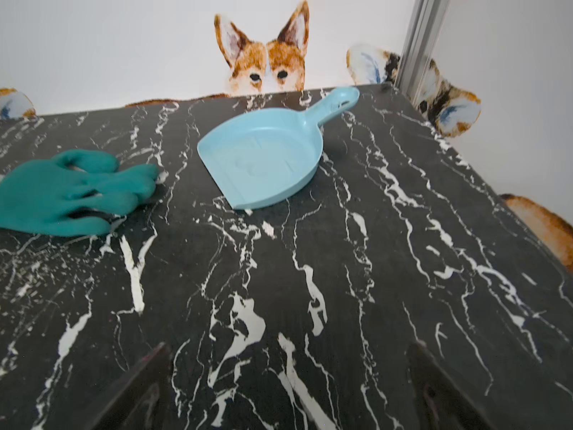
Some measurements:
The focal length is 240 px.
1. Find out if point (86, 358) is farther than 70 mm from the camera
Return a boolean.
True
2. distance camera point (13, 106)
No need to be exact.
Around 416 mm.
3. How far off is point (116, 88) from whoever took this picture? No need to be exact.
Around 412 mm.
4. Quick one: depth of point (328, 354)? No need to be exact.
Around 161 mm.
